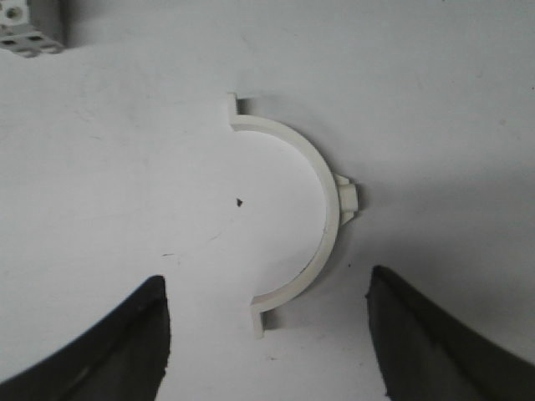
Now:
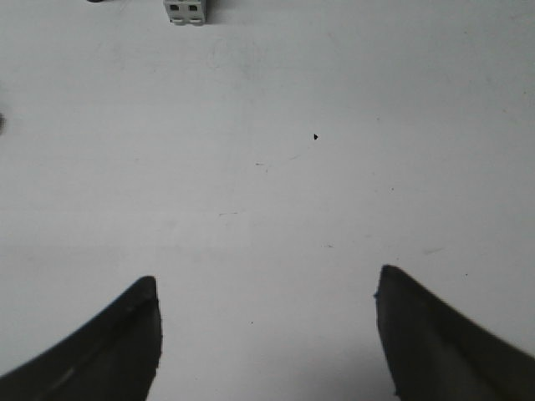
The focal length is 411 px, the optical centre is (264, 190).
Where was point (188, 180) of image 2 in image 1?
[80, 289]
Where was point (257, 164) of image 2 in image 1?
[166, 253]
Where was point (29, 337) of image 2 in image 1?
out of view
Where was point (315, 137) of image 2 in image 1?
[239, 203]
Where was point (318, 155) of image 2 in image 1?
[245, 230]
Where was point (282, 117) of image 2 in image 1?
[191, 179]
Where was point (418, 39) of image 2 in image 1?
[371, 26]
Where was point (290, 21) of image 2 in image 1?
[184, 24]
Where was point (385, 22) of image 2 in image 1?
[322, 3]
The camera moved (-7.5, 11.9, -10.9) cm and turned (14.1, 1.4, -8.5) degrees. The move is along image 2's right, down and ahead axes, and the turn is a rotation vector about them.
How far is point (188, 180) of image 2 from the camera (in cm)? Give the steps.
Same point in image 1: (80, 289)
Lens distortion: small
Without the rotation = (80, 289) rotated by (-14.1, -1.4, 8.5) degrees = (29, 373)
Parallax in y = 373 − 180 = 193 px
Pixels from centre = 373 − 190 = 183 px
Depth = (focal length × move down − pixels from centre × move ahead) / parallax = (411 × 11.9 − 183 × (-10.9)) / 193 = (4890.9 − (-1994.7)) / 193 = 6885.6 / 193 = 35.7 cm
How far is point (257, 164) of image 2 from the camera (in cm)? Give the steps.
Same point in image 1: (166, 253)
Lens distortion: small
Without the rotation = (166, 253) rotated by (-14.1, -1.4, 8.5) degrees = (132, 346)
Parallax in y = 346 − 164 = 182 px
Pixels from centre = 346 − 190 = 156 px
Depth = (focal length × move down − pixels from centre × move ahead) / parallax = (411 × 11.9 − 156 × (-10.9)) / 182 = (4890.9 − (-1700.4)) / 182 = 6591.3 / 182 = 36.2 cm
